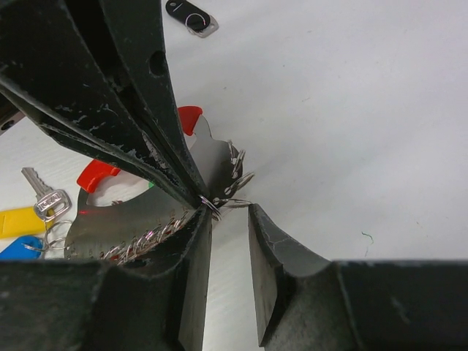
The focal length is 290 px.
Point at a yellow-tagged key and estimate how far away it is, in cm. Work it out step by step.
Location: (18, 222)
Edge pixels: (19, 209), (22, 235)
Span in pixels = √((22 - 19)² + (235 - 209)²) = 26 px
Real span ≈ 2.0 cm
Depth = focal length × real span / span in pixels = 290 × 2.0 / 26 = 22.3 cm
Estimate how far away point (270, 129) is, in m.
0.24
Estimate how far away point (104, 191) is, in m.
0.23
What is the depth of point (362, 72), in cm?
25.4
